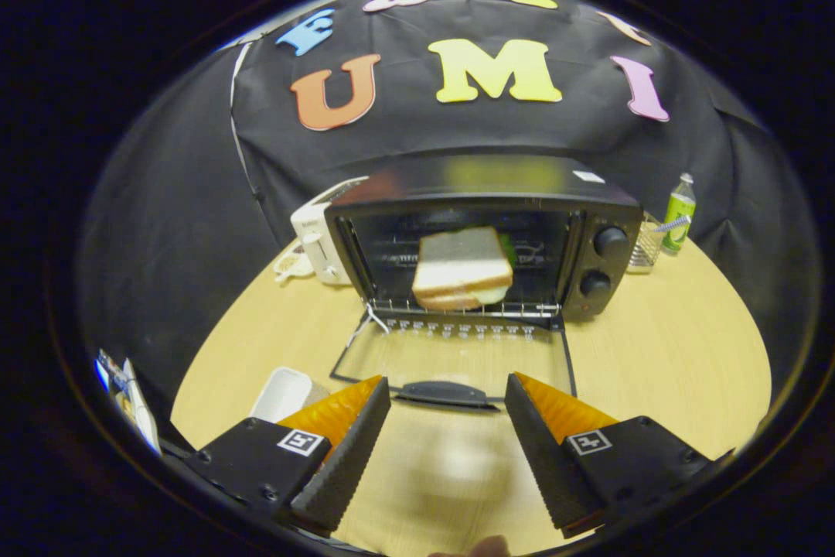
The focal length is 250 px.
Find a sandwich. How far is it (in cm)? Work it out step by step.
Location: (462, 281)
Endpoints: (414, 277), (508, 262)
Apparent span = √((508 - 414)² + (277 - 262)²) = 95 px
True span ≈ 9.4 cm
Depth = focal length × true span / apparent span = 250 × 9.4 / 95 = 24.7 cm
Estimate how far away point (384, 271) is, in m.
0.33
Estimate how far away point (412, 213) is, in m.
0.22
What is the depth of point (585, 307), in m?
0.28
